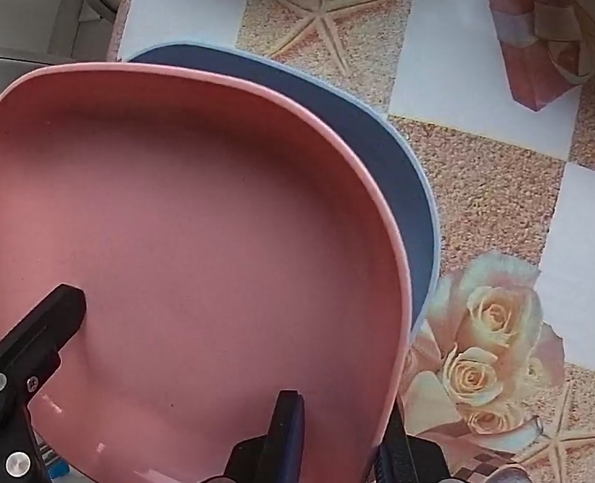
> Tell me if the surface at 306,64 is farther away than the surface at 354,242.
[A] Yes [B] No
A
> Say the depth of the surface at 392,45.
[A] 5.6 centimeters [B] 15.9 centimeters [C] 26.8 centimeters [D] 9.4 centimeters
B
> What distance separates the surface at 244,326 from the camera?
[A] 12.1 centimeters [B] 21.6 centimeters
A
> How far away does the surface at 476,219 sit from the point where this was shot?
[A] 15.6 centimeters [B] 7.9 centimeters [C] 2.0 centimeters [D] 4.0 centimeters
A
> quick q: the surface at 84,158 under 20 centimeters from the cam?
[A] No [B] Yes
B
